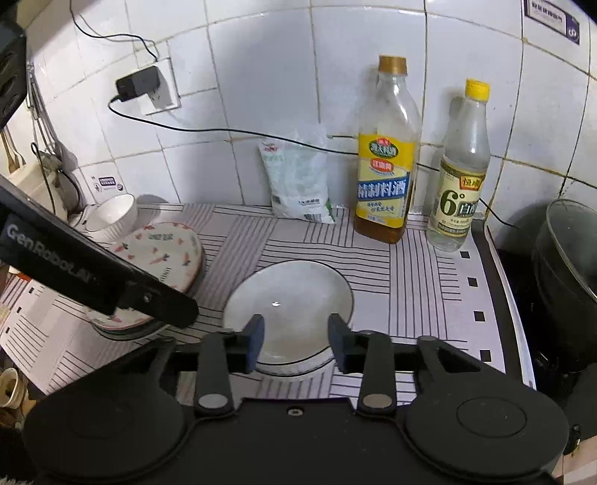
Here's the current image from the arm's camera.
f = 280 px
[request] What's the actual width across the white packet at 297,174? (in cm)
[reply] Looks like 8.7 cm.
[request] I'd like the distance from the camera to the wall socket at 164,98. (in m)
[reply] I'd say 0.388 m.
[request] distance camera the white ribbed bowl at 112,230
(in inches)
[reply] 17.3 in.
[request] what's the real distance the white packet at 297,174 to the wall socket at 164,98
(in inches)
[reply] 10.9 in or so.
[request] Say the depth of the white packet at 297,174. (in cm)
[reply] I'd estimate 40.3 cm.
